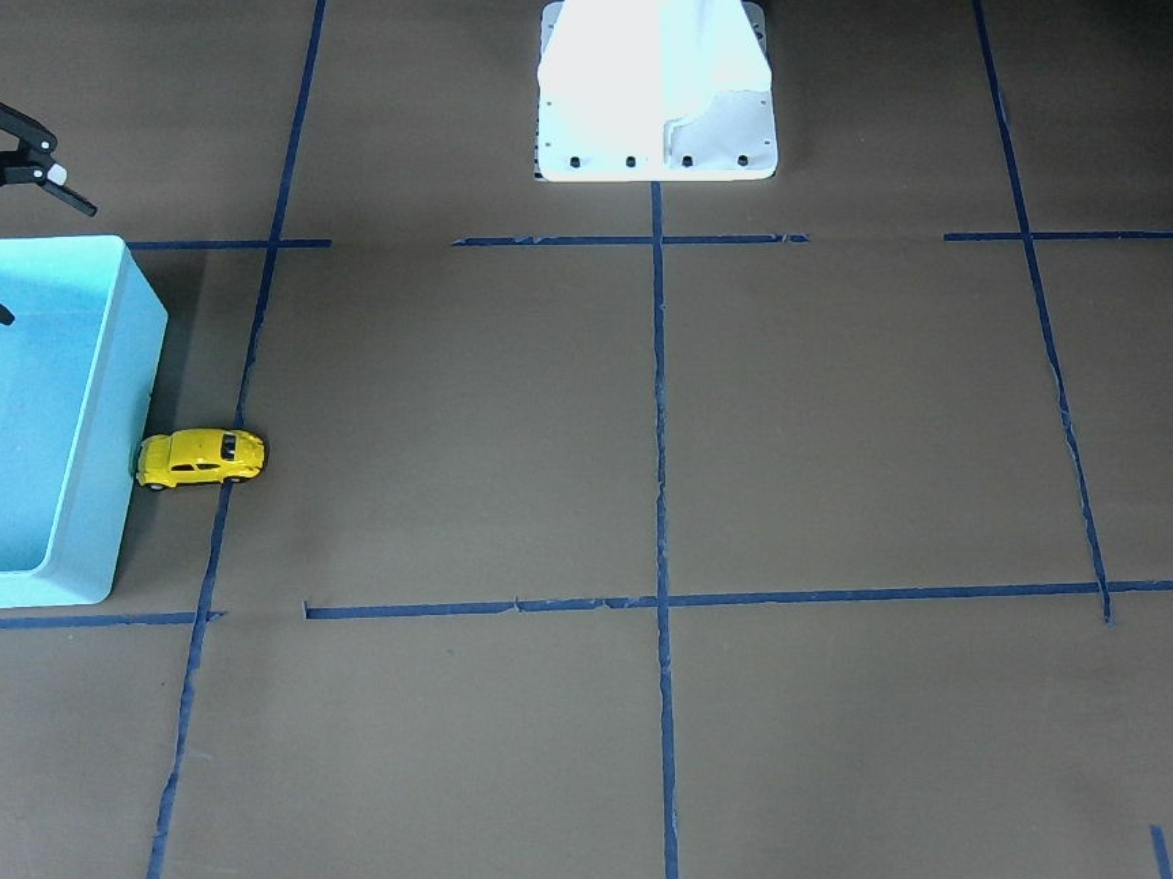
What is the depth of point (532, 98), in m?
1.07
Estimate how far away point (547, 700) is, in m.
0.80
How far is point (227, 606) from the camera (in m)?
0.81
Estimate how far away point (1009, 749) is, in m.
0.79
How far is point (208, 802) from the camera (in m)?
0.75
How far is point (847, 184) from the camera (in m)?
1.03
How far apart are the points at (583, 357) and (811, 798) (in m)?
0.47
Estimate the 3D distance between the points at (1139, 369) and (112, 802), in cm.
100.6
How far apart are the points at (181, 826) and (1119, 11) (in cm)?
133.9
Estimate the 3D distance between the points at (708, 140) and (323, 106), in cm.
43.4
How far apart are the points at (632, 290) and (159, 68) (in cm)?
61.7
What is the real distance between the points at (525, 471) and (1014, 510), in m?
0.46
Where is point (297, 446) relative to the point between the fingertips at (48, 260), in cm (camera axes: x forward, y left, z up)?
24.2, -5.8, -11.6
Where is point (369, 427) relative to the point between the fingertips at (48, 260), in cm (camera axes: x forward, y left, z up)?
25.0, -12.3, -9.7
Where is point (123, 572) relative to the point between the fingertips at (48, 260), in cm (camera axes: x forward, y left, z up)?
18.1, 6.6, -22.7
